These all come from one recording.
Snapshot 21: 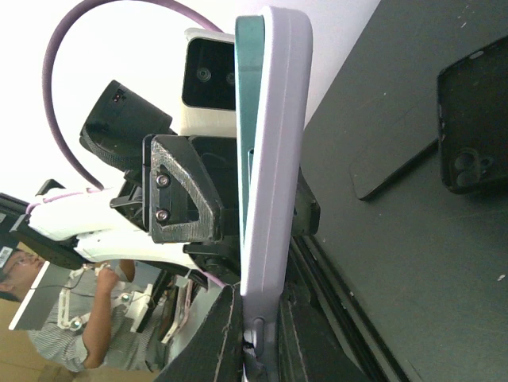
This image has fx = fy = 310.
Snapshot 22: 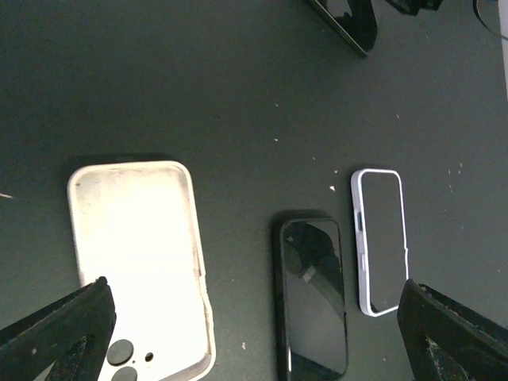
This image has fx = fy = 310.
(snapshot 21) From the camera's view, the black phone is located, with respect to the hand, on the right.
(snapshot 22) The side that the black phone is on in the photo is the right.
